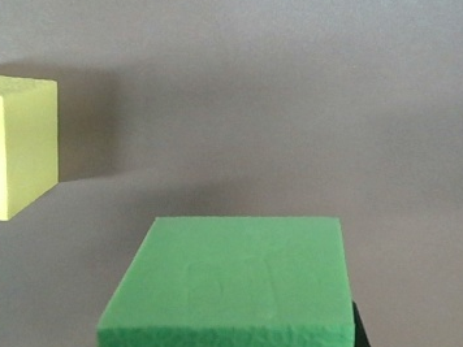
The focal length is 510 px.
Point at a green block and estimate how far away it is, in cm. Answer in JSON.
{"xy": [226, 330], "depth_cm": 11.0}
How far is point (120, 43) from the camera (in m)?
0.28
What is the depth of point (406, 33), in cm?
27.7
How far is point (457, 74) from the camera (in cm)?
28.2
